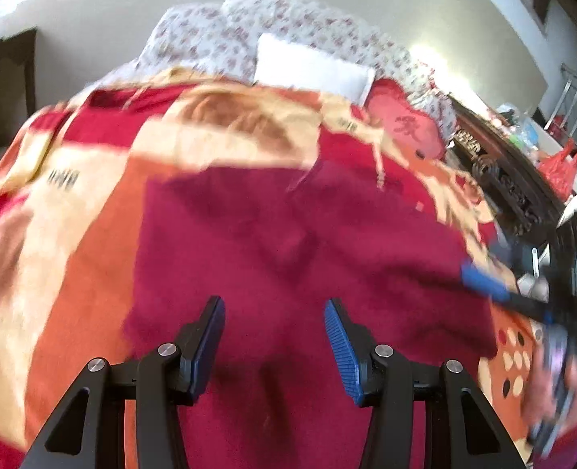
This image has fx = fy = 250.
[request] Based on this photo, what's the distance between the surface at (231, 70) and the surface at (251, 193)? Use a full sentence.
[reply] The direct distance between the surface at (231, 70) and the surface at (251, 193) works out to 26.2 in.
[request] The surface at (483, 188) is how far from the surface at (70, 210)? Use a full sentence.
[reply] The direct distance between the surface at (70, 210) and the surface at (483, 188) works out to 57.8 in.
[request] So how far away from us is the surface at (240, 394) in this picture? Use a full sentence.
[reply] Measured from the camera, the surface at (240, 394) is 5.4 in away.
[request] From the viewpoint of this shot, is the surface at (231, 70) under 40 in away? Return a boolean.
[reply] True
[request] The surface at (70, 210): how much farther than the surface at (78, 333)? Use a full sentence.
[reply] The front-to-back separation from the surface at (78, 333) back to the surface at (70, 210) is 1.8 in.
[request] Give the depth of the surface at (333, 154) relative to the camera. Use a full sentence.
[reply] As far as I can tell, the surface at (333, 154) is 16.7 in from the camera.
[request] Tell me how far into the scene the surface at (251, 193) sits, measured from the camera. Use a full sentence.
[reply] The photo places the surface at (251, 193) at a depth of 9.3 in.
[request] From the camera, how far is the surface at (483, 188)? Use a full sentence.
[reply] The camera sees the surface at (483, 188) at a depth of 38.3 in.
